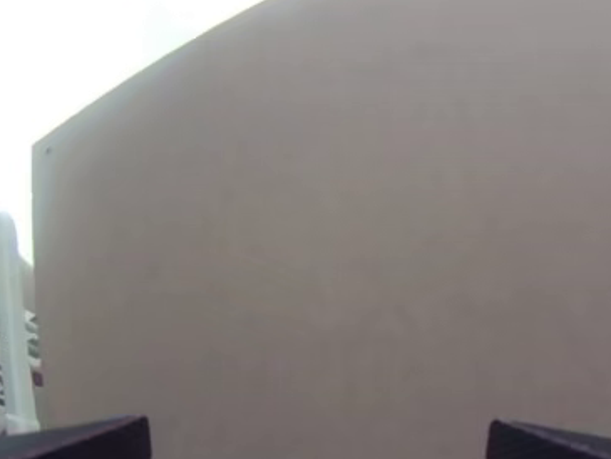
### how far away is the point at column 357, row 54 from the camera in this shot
16.7 in

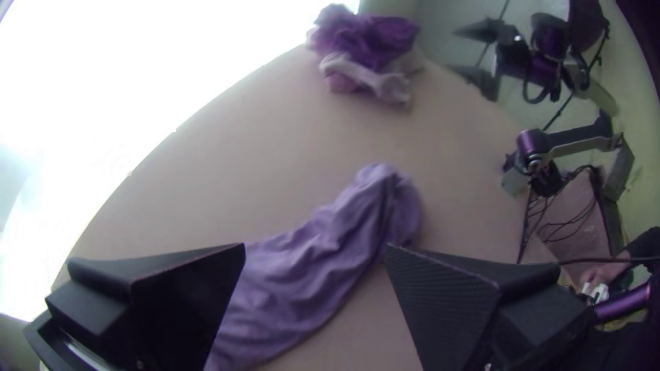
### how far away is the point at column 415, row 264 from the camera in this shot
3.2 in

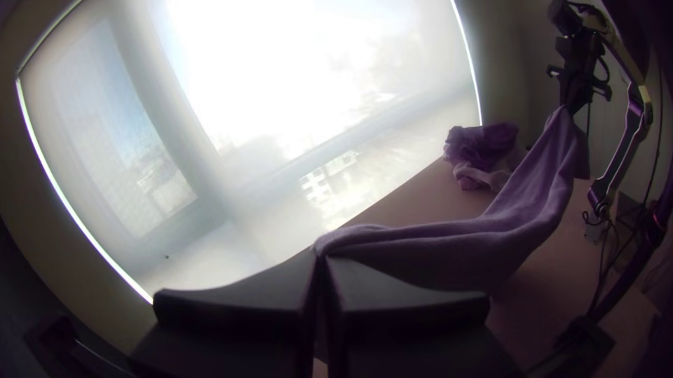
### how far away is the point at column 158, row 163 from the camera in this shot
26.0 in

